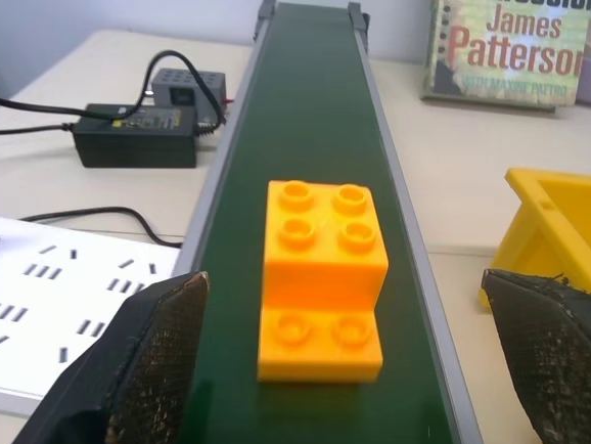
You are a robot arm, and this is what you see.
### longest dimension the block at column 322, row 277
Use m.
0.058m

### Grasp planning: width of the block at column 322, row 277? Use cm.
3.1cm

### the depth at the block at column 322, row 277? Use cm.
10.5cm

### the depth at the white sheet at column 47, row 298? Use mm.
190mm

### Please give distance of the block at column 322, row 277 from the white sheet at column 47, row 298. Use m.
0.155m

